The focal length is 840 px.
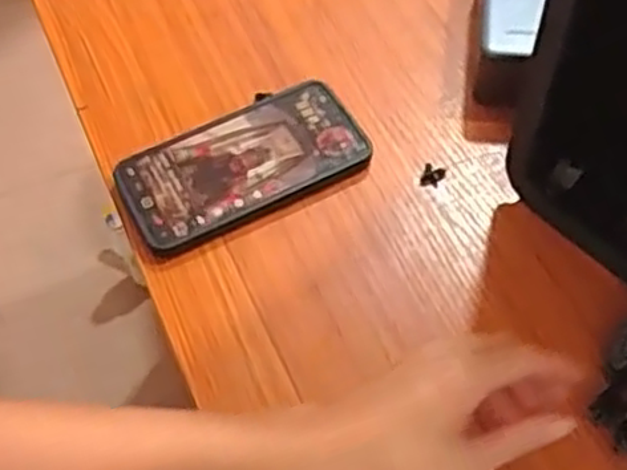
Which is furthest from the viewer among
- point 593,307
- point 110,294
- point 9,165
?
point 9,165

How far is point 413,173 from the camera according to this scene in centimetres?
56.6

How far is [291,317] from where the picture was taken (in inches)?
19.77

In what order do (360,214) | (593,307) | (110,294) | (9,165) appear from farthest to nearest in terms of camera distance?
(9,165), (110,294), (360,214), (593,307)

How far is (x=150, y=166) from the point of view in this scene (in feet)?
1.843

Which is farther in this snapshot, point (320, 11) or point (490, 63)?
point (320, 11)

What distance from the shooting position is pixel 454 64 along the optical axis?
0.623 m

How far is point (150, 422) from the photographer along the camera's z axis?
0.388m

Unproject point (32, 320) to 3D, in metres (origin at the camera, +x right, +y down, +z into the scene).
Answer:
(-0.412, 0.126, 1.228)

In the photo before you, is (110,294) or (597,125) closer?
(597,125)

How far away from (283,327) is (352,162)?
4.95 inches

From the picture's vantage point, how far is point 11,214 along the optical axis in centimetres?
133.0

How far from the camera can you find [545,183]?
531 millimetres

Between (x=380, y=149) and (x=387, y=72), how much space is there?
77mm

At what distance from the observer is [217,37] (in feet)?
2.155

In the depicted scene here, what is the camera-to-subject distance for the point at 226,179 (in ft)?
1.815

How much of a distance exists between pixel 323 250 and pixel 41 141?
0.979m

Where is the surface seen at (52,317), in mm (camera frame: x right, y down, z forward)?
(-382, 122, 1226)

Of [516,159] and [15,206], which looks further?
[15,206]

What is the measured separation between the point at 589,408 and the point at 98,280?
92.9cm

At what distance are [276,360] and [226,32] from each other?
0.292 metres

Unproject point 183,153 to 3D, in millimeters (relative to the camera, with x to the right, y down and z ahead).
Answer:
(-88, -55, 568)
